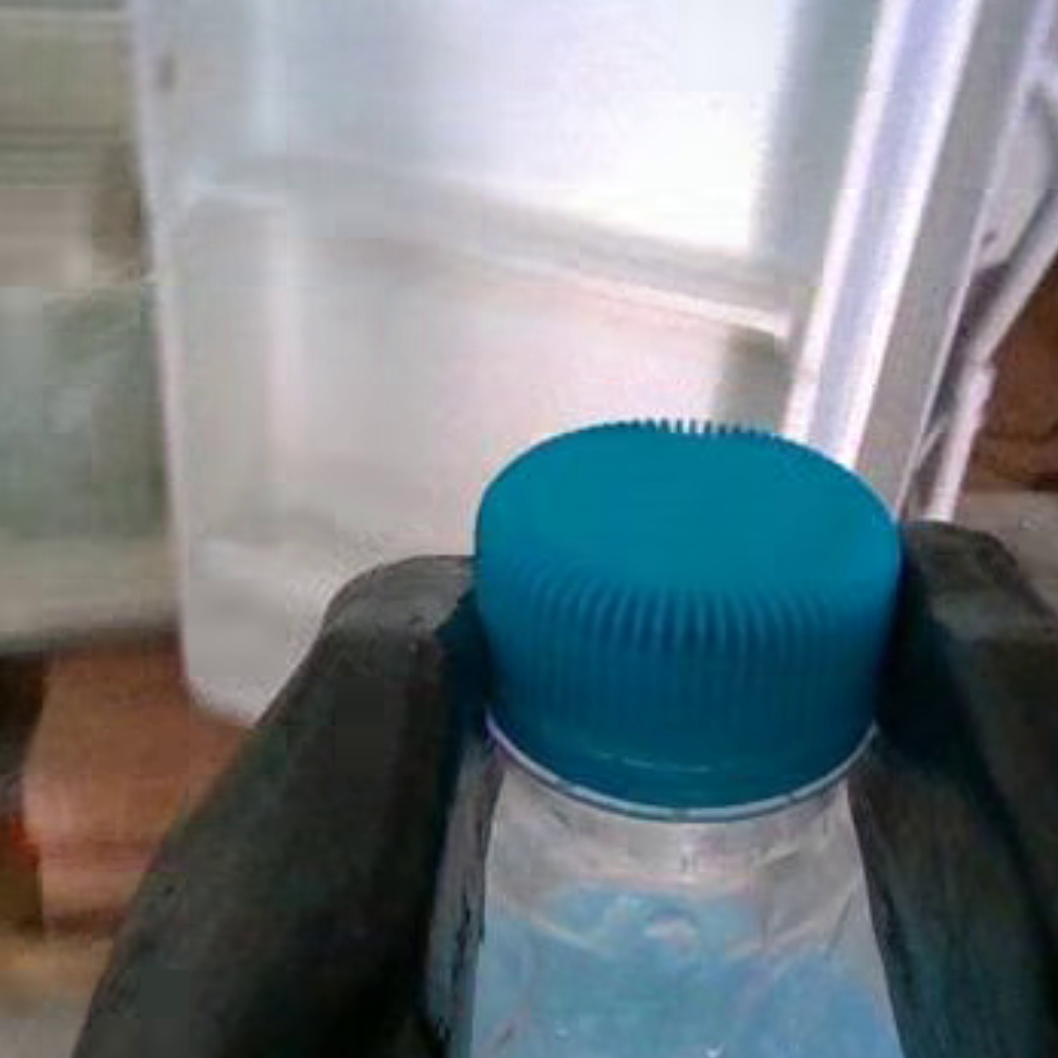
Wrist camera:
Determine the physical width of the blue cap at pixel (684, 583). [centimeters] 2.7 centimeters
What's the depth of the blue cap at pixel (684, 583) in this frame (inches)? 3.1 inches
